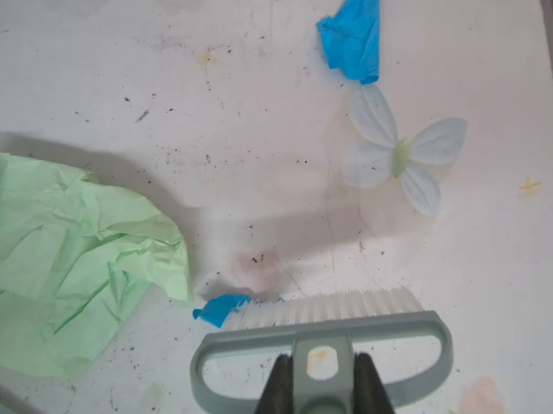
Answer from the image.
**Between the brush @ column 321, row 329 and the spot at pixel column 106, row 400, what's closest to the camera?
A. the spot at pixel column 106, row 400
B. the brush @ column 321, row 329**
B

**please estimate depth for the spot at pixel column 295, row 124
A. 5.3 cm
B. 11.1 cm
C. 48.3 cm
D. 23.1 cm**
D

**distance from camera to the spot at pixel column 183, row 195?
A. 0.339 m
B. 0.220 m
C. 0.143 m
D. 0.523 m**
B

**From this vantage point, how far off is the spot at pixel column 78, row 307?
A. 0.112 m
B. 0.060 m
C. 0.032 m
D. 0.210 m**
D

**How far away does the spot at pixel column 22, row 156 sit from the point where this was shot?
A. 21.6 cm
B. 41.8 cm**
A

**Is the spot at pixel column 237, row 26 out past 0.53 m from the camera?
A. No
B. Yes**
A

